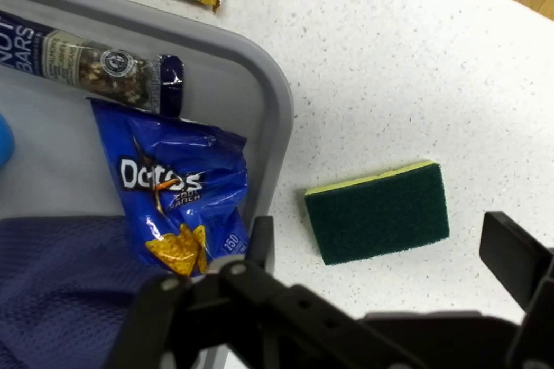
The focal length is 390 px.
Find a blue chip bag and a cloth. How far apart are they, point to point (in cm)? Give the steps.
Blue chip bag: at (176, 160), depth ≈ 25.8 cm
Cloth: at (56, 276), depth ≈ 31.4 cm
Difference across the image ≈ 14.8 cm
Depth difference = 31.4 - 25.8 = 5.6 cm
Total distance = √(difference across the image² + depth difference²) = √(14.8² + 5.6²) = 15.8 cm
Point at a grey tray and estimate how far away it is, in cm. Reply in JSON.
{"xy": [54, 180], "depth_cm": 31.9}
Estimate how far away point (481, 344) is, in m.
0.084
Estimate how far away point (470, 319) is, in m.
0.092
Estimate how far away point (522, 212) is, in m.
0.333
